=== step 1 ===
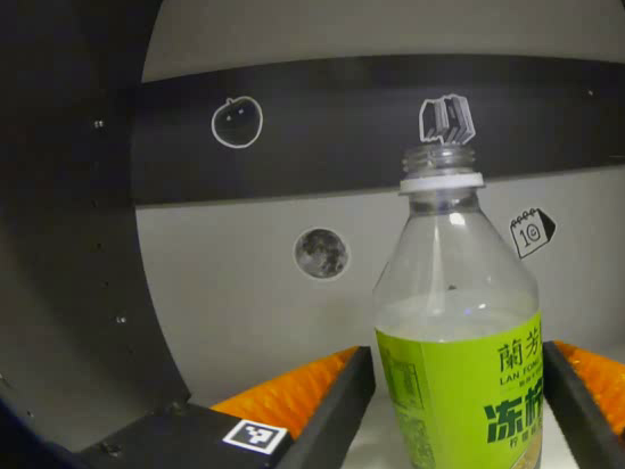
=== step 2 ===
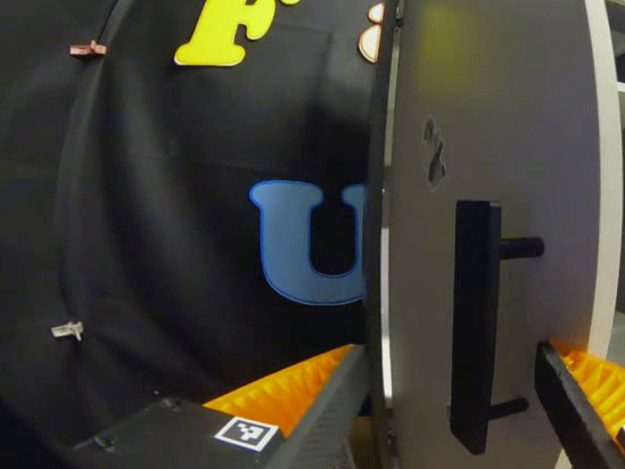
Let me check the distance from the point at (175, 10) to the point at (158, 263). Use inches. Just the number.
26.9

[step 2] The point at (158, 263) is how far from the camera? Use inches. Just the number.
32.4

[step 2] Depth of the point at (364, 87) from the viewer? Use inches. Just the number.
31.7

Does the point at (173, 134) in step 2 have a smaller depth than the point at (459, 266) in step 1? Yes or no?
no

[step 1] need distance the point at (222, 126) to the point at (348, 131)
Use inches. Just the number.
4.0

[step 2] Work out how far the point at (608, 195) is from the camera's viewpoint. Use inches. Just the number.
4.1

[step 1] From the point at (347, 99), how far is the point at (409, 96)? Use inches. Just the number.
1.9

